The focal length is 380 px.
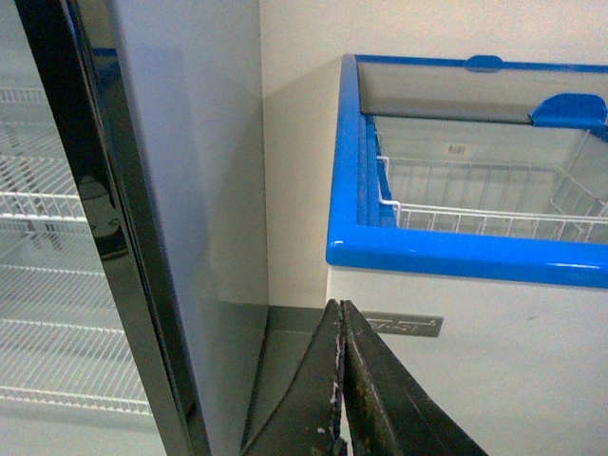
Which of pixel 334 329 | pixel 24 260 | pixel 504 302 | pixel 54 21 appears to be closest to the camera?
pixel 334 329

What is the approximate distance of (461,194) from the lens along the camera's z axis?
83.0 cm

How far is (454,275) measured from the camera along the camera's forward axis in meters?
0.281

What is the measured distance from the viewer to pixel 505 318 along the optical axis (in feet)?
0.998

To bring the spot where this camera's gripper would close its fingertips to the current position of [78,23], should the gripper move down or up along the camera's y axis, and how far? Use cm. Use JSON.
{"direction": "up", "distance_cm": 14.4}

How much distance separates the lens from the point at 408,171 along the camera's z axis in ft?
2.656

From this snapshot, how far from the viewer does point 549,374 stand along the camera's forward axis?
1.108ft

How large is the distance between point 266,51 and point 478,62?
39.4 cm

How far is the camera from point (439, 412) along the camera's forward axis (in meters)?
0.064

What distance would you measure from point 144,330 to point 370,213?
0.793ft

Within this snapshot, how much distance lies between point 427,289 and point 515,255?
0.219ft

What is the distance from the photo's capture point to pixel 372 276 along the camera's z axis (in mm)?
291

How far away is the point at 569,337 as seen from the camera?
12.26 inches

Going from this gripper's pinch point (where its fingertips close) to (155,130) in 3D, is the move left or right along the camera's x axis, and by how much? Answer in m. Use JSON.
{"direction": "left", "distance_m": 0.130}

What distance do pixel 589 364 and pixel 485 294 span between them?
0.131 metres

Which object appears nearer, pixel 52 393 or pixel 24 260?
pixel 52 393

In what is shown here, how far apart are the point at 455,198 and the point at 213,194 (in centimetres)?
57.0

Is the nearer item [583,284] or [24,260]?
[583,284]

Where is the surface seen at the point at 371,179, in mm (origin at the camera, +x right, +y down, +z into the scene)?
(69, -55, 381)

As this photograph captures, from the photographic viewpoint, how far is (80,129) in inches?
9.86

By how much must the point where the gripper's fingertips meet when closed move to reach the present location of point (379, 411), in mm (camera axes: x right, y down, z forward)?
(4, 9, -37)

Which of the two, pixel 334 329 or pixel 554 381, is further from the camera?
pixel 554 381

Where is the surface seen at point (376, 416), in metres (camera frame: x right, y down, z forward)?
(0.013, 0.032, 0.066)

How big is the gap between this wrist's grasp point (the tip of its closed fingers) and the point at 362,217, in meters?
0.212

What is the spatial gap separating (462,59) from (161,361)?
0.713 meters

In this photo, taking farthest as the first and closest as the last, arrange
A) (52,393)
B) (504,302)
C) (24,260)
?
(24,260) > (52,393) > (504,302)

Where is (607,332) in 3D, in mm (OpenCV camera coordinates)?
(247, 81, 305)
